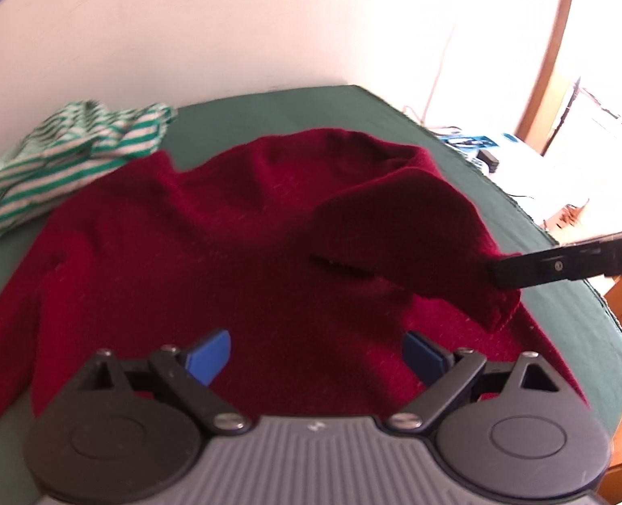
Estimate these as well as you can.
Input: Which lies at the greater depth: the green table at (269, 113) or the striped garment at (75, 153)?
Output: The green table.
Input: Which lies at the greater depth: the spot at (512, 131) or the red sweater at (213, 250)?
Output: The spot at (512, 131).
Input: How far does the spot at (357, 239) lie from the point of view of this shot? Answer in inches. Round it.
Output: Around 10 in.
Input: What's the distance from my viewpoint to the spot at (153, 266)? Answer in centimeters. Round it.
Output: Around 25 cm.
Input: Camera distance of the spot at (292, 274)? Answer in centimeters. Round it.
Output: Around 26 cm.
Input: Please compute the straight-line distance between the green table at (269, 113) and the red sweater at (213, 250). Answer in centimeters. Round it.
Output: Around 33 cm.
